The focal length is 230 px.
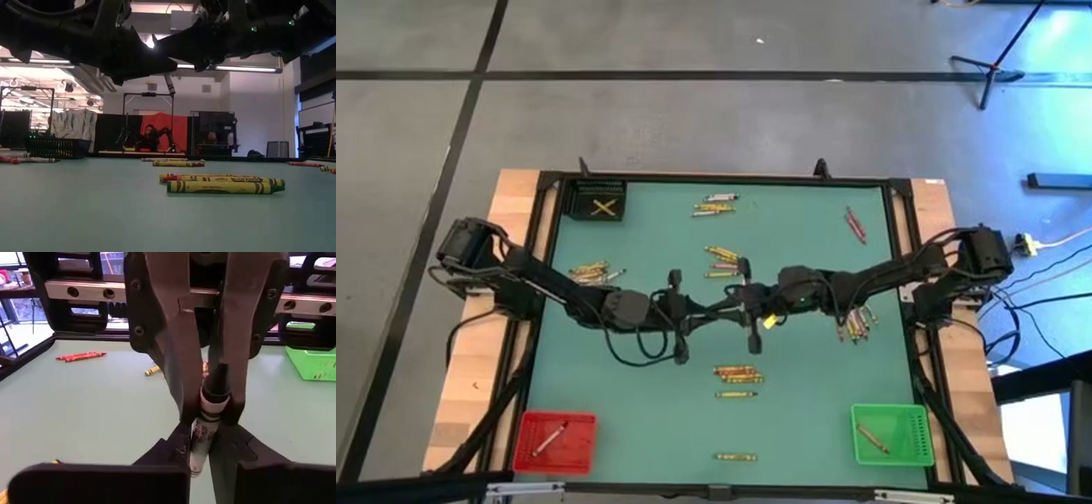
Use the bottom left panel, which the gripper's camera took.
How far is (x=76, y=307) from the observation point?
134 mm

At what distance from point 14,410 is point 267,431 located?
387 mm

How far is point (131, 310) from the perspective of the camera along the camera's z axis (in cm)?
11.3

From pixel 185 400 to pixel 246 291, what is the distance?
0.05 m

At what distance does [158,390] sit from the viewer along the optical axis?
39.3 centimetres

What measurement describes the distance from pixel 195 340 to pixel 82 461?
246 mm

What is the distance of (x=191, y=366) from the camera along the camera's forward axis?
8.4cm

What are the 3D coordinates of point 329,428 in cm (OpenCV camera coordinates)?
(21.5, 6.8, 29.8)

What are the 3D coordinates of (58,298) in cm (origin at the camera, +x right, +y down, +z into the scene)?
(-5.9, -4.3, 12.3)

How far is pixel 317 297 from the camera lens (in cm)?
12.0

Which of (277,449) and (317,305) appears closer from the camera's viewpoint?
(317,305)

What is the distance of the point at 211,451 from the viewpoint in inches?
2.99

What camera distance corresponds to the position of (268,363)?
45.7cm

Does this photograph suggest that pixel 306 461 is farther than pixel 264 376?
No

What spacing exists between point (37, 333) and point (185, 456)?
3.69 meters

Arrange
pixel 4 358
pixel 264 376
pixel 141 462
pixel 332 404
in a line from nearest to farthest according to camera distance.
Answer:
pixel 141 462
pixel 332 404
pixel 264 376
pixel 4 358

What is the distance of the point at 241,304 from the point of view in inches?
3.54

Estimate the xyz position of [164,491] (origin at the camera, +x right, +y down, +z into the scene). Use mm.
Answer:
(-1, 18, 35)

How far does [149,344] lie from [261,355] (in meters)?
0.42

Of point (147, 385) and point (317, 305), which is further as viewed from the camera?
point (147, 385)

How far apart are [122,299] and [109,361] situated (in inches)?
15.33

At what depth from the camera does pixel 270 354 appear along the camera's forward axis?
48.6 cm

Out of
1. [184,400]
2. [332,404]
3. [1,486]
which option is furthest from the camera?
[332,404]
